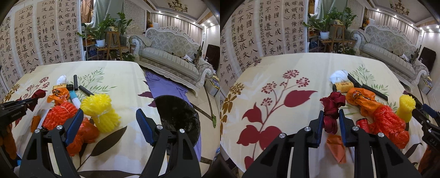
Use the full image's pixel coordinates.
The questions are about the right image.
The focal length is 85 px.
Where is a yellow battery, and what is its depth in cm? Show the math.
Pixel: (344, 86)
Edges: (332, 88), (354, 86)
Span in the image = √((354 - 332)² + (88 - 86)²) = 22 px
True span ≈ 5.3 cm
Depth = focal length × true span / span in the image = 85 × 5.3 / 22 = 20.5 cm
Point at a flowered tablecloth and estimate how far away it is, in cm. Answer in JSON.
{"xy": [282, 76], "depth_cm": 24.0}
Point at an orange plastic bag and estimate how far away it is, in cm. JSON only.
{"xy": [360, 96], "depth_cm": 15.8}
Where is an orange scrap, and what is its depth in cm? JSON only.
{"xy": [336, 148], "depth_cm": 11.2}
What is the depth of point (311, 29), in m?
1.191
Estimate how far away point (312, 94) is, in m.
0.203
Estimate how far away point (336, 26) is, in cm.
99.4
